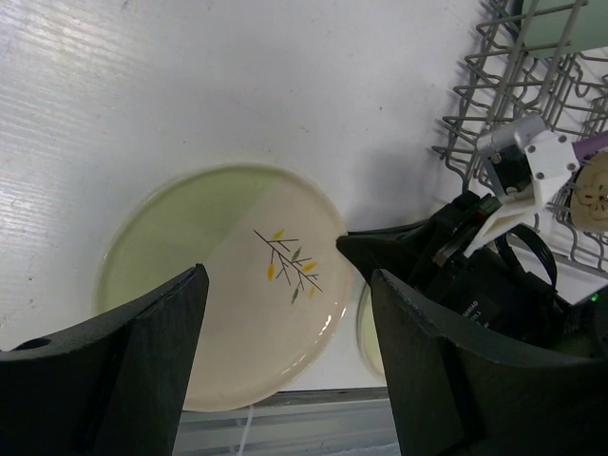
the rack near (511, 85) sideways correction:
Right 215 millimeters
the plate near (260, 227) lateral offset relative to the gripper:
Left 30 millimeters
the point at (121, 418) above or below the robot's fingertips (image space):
Below
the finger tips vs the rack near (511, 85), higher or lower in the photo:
Lower
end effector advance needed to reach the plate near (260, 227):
114 millimeters
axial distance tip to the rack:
274 millimeters
